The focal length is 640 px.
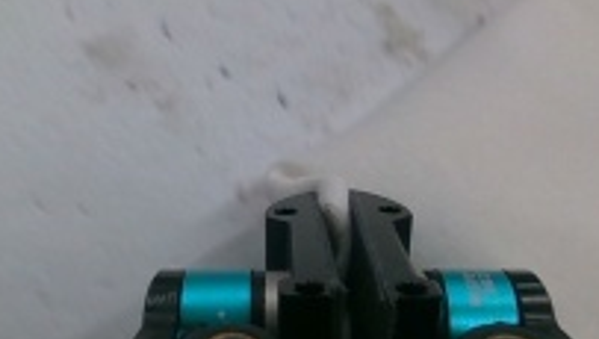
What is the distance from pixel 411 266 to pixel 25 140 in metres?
0.076

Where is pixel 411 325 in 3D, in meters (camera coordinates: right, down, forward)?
(0.014, 0.020, 0.080)

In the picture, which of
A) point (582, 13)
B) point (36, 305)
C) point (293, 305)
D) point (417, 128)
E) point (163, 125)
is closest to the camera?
point (293, 305)

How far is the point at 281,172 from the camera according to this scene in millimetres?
133

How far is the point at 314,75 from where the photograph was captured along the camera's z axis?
0.153 metres

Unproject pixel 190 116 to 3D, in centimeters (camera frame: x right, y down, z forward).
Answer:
(-2.3, -1.1, 13.4)

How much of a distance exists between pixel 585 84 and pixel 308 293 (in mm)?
140

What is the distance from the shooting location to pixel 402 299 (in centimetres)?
7.9

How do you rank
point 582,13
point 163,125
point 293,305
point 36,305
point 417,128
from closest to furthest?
point 293,305
point 36,305
point 163,125
point 417,128
point 582,13

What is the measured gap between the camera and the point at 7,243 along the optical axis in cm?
10.5

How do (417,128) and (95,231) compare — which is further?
(417,128)

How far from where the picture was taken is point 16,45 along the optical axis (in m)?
0.131

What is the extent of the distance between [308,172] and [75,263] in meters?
0.051

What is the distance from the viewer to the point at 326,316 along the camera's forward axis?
3.13 inches

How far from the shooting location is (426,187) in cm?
13.8

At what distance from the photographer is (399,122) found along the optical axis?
0.151 m

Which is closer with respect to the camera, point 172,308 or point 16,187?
point 172,308

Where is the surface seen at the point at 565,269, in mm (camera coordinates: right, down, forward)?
(58, 22, 141)

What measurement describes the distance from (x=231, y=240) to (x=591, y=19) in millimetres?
148

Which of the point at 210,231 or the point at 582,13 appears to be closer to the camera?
the point at 210,231

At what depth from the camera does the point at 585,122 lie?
0.179 meters

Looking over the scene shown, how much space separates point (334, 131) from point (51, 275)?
68 millimetres

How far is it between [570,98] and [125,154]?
0.125 m
